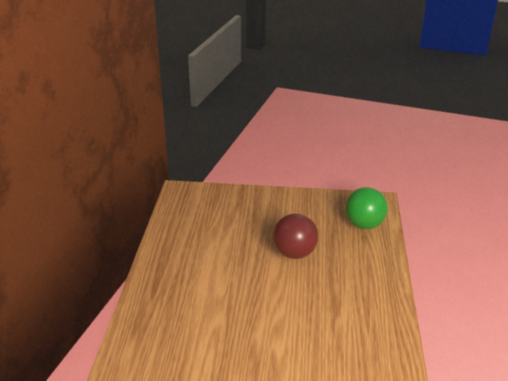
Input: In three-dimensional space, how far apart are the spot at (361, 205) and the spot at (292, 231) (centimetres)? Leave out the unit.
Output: 12.9
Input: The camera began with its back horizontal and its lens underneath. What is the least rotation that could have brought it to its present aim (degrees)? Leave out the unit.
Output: 57
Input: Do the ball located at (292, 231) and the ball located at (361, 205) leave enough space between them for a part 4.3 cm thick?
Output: Yes.
